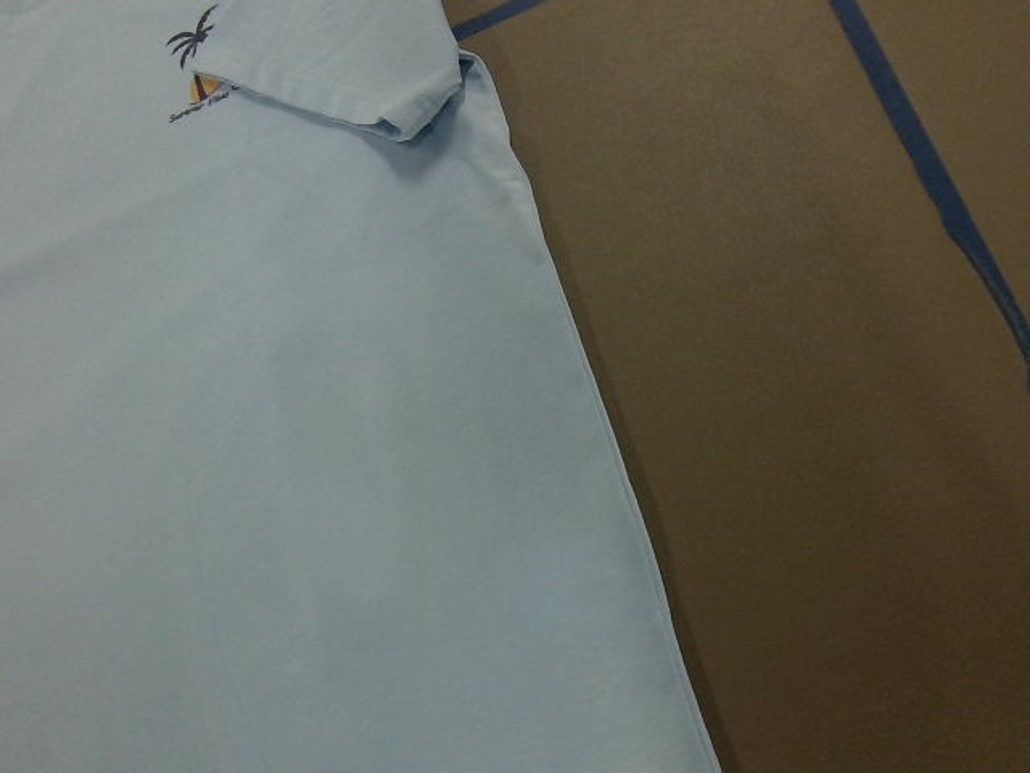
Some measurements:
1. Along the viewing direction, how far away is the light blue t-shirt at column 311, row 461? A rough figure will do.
Roughly 13 in
